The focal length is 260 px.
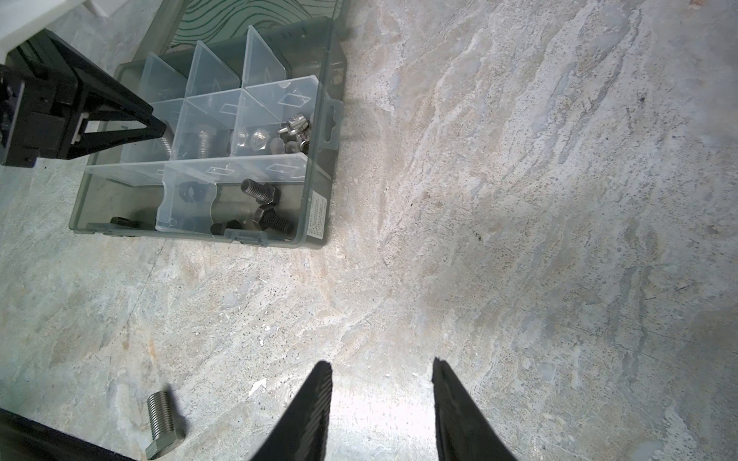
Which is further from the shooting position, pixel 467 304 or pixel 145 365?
pixel 145 365

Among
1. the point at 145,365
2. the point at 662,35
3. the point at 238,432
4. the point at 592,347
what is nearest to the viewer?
the point at 238,432

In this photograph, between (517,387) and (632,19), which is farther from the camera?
(632,19)

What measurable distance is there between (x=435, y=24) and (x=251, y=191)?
0.768ft

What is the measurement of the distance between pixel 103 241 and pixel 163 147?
0.155 metres

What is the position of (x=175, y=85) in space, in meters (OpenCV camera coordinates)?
(-0.247, -0.161, 0.314)

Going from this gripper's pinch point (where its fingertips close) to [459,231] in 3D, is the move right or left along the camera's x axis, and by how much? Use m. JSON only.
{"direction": "right", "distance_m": 0.066}

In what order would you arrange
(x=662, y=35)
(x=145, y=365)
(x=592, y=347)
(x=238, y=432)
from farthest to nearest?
(x=145, y=365), (x=662, y=35), (x=592, y=347), (x=238, y=432)

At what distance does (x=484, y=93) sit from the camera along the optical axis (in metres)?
0.228

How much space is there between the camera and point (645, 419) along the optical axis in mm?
157

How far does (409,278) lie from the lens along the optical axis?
21.5 centimetres

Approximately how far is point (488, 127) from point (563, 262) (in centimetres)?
11.6

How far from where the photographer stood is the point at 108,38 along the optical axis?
0.440 m

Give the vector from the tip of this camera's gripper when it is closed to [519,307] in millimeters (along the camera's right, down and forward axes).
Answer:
(103, 4, 94)

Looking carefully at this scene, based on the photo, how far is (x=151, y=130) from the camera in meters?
0.250

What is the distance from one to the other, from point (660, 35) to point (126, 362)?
57.2 centimetres

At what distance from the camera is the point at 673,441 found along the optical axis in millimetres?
152

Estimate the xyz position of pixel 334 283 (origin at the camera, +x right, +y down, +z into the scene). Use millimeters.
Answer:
(-40, 47, 234)

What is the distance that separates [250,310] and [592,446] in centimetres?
27.9

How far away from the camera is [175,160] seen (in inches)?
9.40

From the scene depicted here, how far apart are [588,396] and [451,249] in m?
0.123

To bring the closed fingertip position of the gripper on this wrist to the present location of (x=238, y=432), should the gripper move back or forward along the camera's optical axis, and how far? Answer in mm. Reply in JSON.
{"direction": "back", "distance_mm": 33}

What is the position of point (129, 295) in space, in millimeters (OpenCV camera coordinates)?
(-296, 75, 307)

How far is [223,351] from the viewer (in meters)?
0.254

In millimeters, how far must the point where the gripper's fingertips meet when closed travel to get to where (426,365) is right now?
121

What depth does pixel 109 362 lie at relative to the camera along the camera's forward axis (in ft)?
0.965

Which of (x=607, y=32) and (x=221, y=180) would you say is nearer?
(x=607, y=32)
